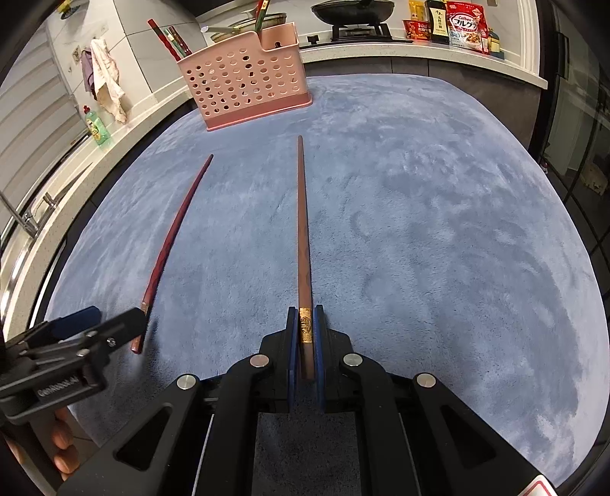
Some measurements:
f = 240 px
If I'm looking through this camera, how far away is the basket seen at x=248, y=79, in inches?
10.5
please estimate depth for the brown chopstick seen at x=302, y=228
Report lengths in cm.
16.4
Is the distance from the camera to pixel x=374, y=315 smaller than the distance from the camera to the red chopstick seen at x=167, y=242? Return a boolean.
True
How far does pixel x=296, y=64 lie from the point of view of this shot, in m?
0.256
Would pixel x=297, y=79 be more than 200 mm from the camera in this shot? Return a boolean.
True
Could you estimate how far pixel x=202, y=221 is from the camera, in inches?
7.6
